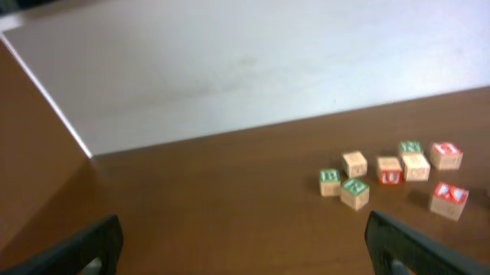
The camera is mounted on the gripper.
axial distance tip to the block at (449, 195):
7.5 in
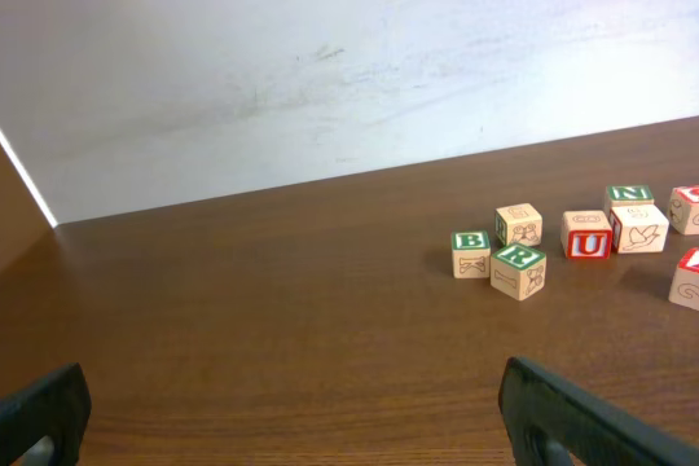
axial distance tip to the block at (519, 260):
8.6 in
